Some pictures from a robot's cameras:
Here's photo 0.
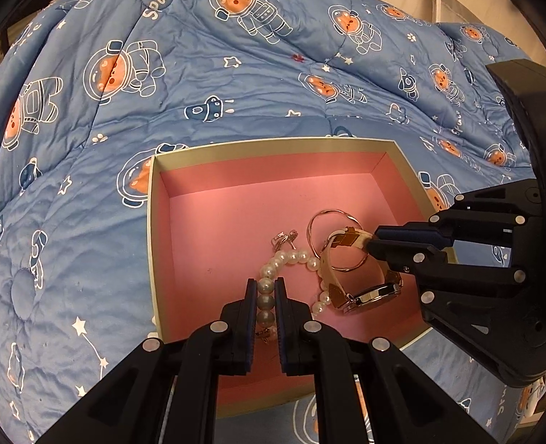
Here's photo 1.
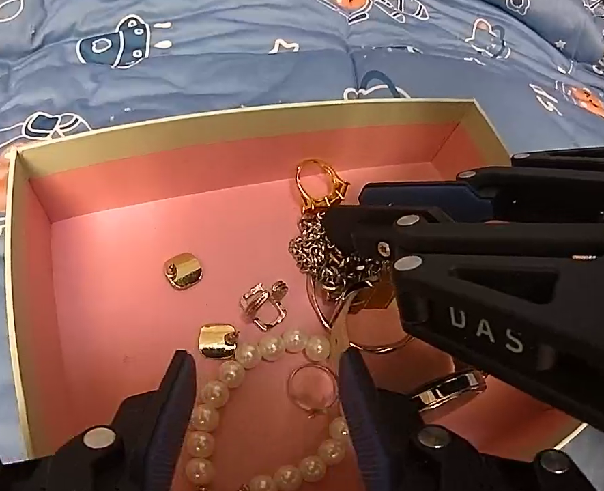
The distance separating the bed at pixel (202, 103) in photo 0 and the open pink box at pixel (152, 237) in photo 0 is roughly 20.3 centimetres.
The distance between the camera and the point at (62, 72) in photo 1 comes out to 19.7 centimetres.
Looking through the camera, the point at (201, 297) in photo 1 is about 15.5 centimetres away.
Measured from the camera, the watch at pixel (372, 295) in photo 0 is 11.9 centimetres away.
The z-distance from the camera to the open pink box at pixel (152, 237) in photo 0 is 9.8 centimetres.
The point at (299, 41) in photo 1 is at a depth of 25.4 centimetres.
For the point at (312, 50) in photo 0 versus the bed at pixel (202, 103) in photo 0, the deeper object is the point at (312, 50) in photo 0.
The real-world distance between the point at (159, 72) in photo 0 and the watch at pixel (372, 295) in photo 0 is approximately 31.1 centimetres.
